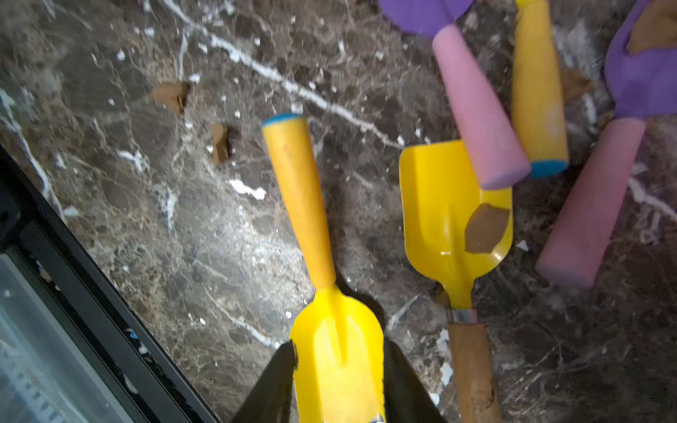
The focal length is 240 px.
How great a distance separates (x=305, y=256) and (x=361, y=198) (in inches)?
2.29

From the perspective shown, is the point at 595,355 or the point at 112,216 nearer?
the point at 595,355

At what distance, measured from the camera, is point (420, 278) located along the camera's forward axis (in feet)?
0.56

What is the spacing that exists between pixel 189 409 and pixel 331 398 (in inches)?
4.80

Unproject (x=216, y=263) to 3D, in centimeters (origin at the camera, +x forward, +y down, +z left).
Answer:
(18.9, 3.4, 9.4)

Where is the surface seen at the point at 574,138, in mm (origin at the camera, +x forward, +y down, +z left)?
(159, -50, -161)

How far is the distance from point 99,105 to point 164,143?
0.07 m

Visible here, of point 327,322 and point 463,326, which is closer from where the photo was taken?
point 463,326

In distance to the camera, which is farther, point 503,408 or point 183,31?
point 183,31

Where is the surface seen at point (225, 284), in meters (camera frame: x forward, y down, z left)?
(0.188, 0.050, 0.087)

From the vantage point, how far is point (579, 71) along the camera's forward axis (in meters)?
0.16

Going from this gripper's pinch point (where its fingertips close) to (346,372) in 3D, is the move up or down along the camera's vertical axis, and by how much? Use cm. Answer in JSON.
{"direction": "down", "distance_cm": 5.2}

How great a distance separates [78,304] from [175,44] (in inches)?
8.65

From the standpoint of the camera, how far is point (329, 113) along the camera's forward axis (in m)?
0.18

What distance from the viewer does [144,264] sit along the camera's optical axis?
19.6 cm

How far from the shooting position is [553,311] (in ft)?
0.54

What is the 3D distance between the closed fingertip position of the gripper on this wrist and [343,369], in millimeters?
89

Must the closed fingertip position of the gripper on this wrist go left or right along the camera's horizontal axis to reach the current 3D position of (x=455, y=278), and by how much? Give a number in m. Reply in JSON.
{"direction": "right", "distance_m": 0.081}

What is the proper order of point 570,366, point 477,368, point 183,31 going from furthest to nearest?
point 183,31
point 570,366
point 477,368

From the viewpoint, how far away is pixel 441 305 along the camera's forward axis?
171 mm

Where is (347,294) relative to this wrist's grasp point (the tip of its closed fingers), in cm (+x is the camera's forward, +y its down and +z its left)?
(8.3, 0.3, -0.8)

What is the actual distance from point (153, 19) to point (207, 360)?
0.26 m

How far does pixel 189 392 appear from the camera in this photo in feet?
0.63

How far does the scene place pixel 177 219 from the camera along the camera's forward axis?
19.2 centimetres

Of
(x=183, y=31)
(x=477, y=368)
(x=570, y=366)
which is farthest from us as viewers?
(x=183, y=31)

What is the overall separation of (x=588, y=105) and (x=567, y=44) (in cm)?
4.1

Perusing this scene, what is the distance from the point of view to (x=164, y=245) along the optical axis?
0.636 ft
